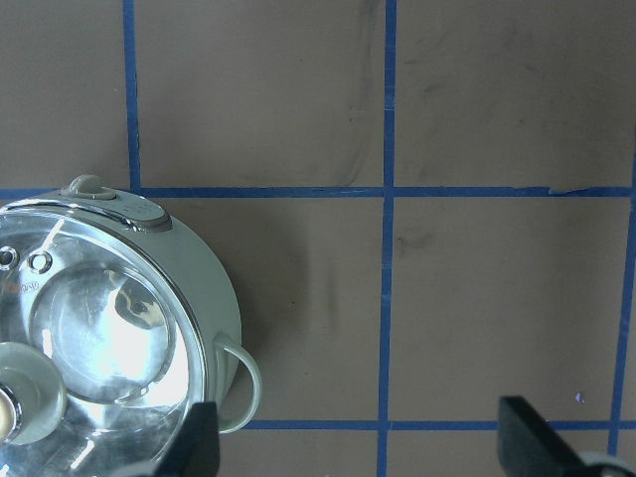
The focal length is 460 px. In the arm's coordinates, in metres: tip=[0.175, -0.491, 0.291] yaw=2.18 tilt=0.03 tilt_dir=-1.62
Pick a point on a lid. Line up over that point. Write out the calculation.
Lid: at (84, 298)
Spot straight below the gripper: (339, 274)
Gap right in the picture ≈ -0.203 m
Gap up in the picture ≈ -0.001 m
Picture right, in the arm's axes = (cos(yaw), sin(yaw)) = (cos(2.18), sin(2.18)) = (-0.572, 0.820)
Picture up, in the arm's axes = (-sin(yaw), cos(yaw)) = (-0.820, -0.572)
Move = gap right × picture right + gap up × picture up = -0.203 × (-0.572, 0.820) + (-0.001) × (-0.820, -0.572) = (0.117, -0.166) m
Target = tip + move = (0.175, -0.491) + (0.117, -0.166) = (0.292, -0.657) m
Distance to move = √(0.117² + (-0.166)²) = 0.203 m
Lined up before the move (within 0.02 m)? 0.203 ≥ 0.02, so no
